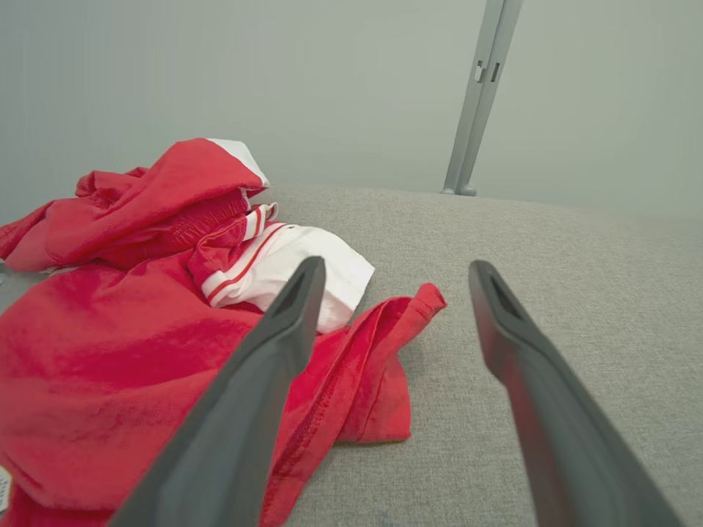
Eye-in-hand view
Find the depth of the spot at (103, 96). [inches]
23.9 inches
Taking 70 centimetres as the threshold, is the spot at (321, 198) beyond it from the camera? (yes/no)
no
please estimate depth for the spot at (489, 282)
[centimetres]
9.1 centimetres
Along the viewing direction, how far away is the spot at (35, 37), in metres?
0.545 metres
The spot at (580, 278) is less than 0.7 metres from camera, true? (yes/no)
yes
